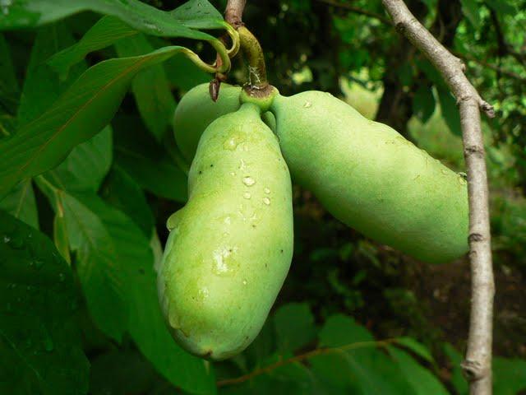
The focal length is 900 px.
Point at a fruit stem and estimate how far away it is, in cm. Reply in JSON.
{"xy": [253, 60], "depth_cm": 41.5}
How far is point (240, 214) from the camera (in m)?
0.358
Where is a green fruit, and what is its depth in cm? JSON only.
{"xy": [229, 237], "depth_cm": 35.2}
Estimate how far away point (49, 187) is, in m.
0.535
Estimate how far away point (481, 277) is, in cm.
31.1
